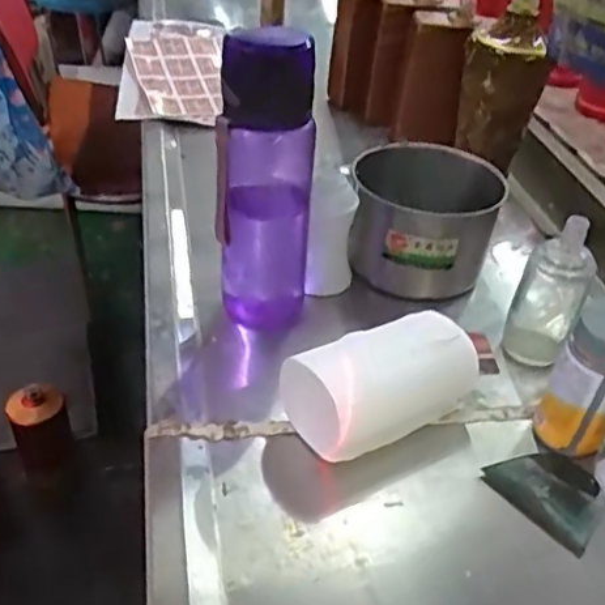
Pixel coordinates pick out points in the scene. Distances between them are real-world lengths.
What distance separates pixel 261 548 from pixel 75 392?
113.7 centimetres

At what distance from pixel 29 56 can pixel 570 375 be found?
1429mm

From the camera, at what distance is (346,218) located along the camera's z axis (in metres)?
0.63

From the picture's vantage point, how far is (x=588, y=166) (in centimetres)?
88.6

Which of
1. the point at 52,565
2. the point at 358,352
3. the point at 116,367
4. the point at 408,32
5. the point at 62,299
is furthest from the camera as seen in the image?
the point at 116,367

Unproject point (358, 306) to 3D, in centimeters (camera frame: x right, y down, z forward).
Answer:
(5.1, 0.5, 67.0)

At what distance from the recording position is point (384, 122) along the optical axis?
3.262 feet

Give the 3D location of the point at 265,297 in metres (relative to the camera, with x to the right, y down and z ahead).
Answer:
(-0.032, -0.003, 0.634)

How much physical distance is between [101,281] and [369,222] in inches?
54.91

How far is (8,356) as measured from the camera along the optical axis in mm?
1473

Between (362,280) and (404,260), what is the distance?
5.3cm

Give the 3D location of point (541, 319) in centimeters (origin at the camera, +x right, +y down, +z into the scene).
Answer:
(21.3, 1.6, 65.1)

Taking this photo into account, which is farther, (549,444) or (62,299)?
(62,299)

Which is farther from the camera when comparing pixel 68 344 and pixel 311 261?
pixel 68 344

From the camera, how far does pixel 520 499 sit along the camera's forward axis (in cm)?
48.6

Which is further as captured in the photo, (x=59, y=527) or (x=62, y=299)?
(x=62, y=299)

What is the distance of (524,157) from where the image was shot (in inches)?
34.59

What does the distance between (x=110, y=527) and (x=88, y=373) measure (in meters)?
0.42

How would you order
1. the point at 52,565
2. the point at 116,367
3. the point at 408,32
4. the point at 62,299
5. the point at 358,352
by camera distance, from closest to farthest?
the point at 358,352, the point at 408,32, the point at 52,565, the point at 62,299, the point at 116,367

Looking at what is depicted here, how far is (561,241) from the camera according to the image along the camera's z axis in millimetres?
567

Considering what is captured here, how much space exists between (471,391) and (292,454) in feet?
0.47

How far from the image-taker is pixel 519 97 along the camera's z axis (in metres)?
0.79

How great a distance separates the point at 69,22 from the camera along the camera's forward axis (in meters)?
2.40
